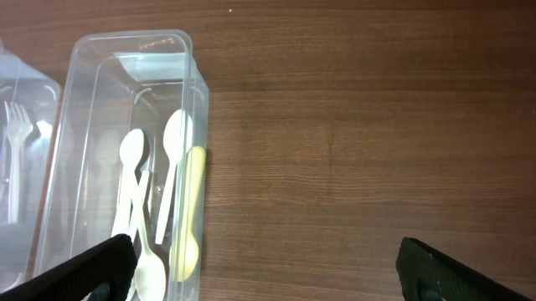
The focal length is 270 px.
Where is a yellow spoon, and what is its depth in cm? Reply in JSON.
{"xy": [187, 257], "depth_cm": 31.3}
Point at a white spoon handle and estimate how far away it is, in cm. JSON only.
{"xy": [162, 224], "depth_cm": 33.6}
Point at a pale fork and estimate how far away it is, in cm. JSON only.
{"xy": [19, 126], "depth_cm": 38.6}
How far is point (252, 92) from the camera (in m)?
0.37
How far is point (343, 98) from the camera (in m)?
0.35
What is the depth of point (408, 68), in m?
0.36
